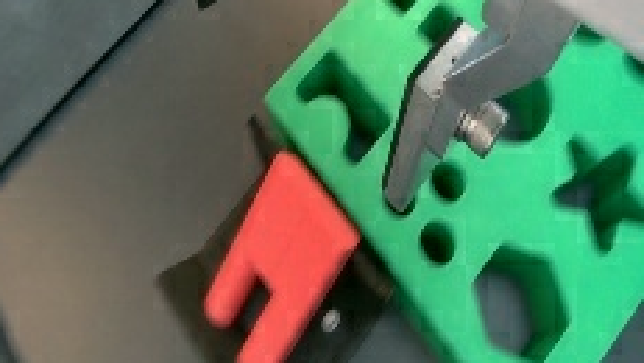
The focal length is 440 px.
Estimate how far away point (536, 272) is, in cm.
27.2
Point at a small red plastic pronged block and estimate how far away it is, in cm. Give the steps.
Pixel: (294, 238)
Opposite edges: (231, 246), (319, 300)
Apparent span = sqrt((319 - 231)^2 + (300 - 246)^2) = 103 px
Actual span ≈ 6.5 cm
Distance from the camera = focal length * actual span / apparent span = 440 * 6.5 / 103 = 27.8 cm
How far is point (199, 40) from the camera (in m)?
0.394
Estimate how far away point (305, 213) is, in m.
0.251
